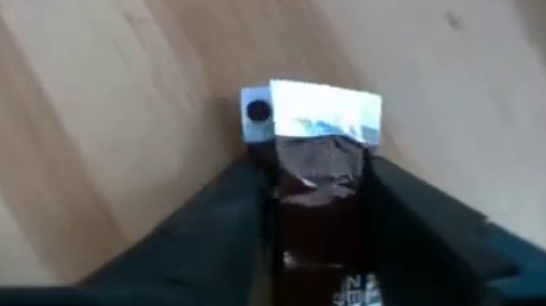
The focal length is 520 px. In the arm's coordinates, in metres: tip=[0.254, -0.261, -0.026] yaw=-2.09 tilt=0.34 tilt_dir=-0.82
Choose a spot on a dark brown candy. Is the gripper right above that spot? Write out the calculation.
Dark brown candy: at (316, 203)
Where the gripper would land: (313, 177)
Error right in the image ≈ -0.005 m
Error up in the image ≈ 0.002 m
Image right, in the arm's axes = (cos(yaw), sin(yaw)) = (cos(-2.09), sin(-2.09)) = (-0.496, -0.868)
Image up, in the arm's axes = (-sin(yaw), cos(yaw)) = (0.868, -0.496)
Move = error right · image right + error up · image up = -0.005 · (-0.496, -0.868) + 0.002 · (0.868, -0.496) = (0.004, 0.003) m
Goal = tip + move = (0.254, -0.261) + (0.004, 0.003) = (0.258, -0.258) m
Distance to move = √(0.004² + 0.003²) = 0.005 m
Lined up (within 0.02 m)? 0.005 < 0.02, so yes
